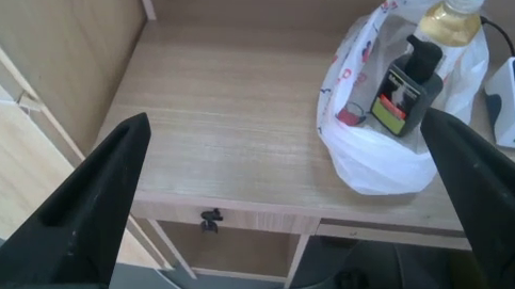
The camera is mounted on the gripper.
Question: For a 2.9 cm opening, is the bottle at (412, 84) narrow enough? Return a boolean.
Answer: false

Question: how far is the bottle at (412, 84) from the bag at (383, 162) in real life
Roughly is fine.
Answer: It's about 10 cm.

